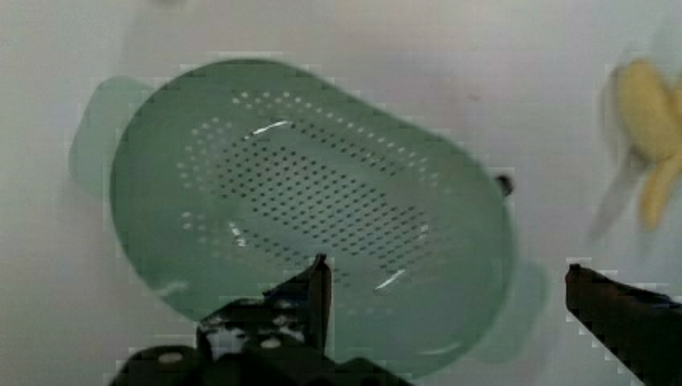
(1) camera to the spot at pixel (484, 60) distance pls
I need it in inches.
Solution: Depth: 12.9 in.
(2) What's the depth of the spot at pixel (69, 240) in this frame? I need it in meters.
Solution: The camera is 0.295 m from the spot at pixel (69, 240).
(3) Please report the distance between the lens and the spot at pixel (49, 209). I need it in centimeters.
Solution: Depth: 29.1 cm.
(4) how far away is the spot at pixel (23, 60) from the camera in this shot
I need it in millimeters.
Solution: 281 mm, roughly.
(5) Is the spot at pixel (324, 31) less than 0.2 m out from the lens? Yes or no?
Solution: No.
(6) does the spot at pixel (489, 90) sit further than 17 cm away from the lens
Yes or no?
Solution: Yes.
